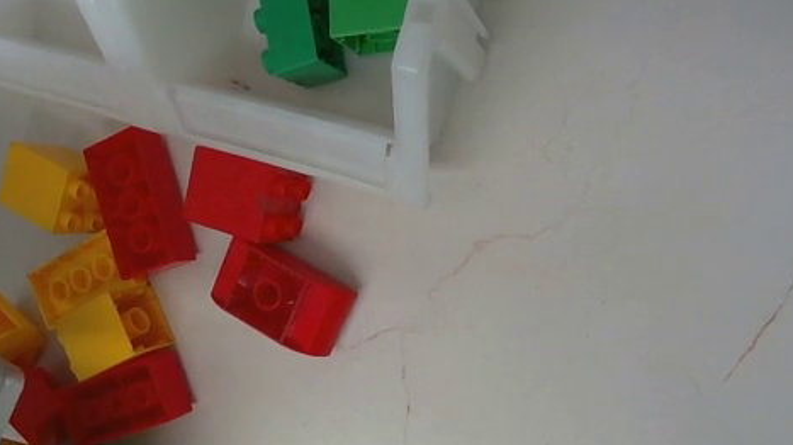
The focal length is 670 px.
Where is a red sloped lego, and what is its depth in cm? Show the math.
Pixel: (133, 175)
Edge pixels: (119, 132), (161, 267)
Apparent size = √((161 − 119)² + (267 − 132)²) = 141 px
True size ≈ 6.3 cm
Depth = focal length × true size / apparent size = 670 × 6.3 / 141 = 29.9 cm
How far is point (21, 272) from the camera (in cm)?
36.4
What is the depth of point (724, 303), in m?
0.237
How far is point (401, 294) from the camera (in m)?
0.283
